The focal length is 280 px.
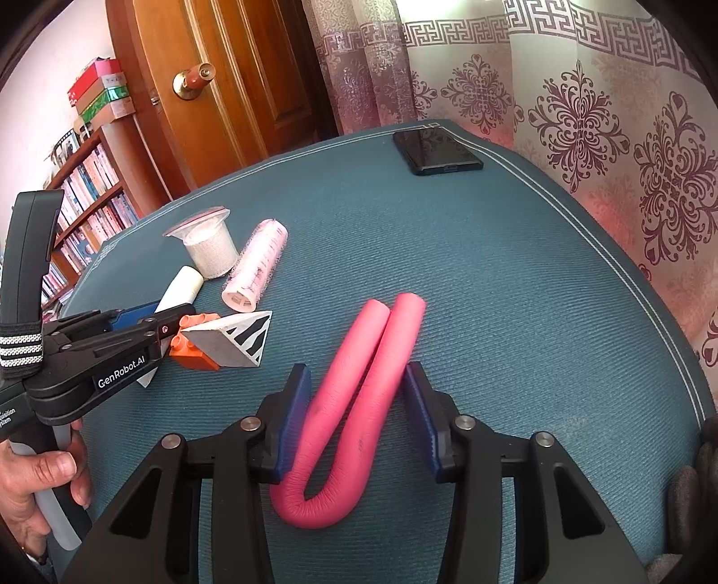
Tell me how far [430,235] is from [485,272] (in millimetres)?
52

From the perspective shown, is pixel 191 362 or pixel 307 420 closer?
pixel 307 420

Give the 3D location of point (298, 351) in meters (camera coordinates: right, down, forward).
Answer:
(-0.031, 0.029, 0.149)

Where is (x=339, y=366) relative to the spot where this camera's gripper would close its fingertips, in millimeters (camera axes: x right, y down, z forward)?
(-7, -8, -15)

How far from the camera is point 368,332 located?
0.400ft

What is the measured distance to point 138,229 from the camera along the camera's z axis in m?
0.396

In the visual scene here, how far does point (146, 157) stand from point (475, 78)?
4.073 ft

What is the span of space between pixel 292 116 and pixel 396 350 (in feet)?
2.558

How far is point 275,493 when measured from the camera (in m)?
0.084

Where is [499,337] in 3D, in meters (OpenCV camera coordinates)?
(0.074, 0.019, 0.126)

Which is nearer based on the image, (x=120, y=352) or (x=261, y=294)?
(x=120, y=352)

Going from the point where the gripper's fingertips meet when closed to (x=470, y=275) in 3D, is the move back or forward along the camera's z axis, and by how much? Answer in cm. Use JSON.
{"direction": "forward", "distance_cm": 2.9}

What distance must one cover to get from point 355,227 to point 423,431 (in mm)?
171

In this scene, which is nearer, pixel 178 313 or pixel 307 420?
pixel 307 420

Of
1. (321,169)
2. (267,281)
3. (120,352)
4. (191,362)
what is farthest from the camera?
(321,169)

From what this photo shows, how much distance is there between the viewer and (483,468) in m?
0.054

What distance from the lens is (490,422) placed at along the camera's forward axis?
0.330 feet

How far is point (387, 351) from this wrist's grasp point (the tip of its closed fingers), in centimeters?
2.4

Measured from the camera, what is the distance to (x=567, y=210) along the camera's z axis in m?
0.181

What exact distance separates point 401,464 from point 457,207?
191mm

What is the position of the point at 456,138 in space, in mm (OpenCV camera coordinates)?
(142, -224, 317)

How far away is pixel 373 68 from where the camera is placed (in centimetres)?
36.3

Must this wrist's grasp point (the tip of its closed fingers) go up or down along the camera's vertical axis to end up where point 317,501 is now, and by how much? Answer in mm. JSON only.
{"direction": "down", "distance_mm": 40}

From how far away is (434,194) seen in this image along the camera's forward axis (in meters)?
0.226

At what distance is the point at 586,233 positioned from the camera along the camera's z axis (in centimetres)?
16.0

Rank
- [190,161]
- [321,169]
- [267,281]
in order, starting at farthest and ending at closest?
[190,161] → [321,169] → [267,281]

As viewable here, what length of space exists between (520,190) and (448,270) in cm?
13.8
